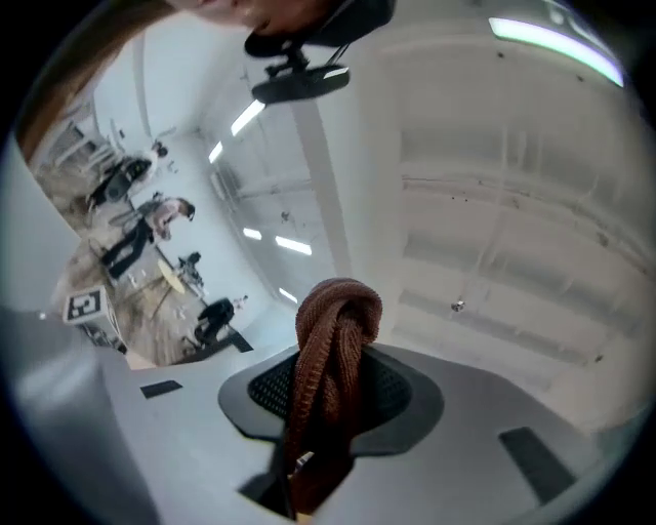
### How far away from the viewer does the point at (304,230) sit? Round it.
4.0 metres

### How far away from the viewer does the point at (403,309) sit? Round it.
3.5 metres

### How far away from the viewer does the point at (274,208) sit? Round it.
4.3 metres

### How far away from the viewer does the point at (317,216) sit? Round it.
3.4 metres

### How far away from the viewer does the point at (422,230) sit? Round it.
2.1 metres

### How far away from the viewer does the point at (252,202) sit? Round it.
4.8 metres

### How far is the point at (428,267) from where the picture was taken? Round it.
2.4 metres

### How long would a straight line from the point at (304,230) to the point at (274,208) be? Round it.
1.2 metres

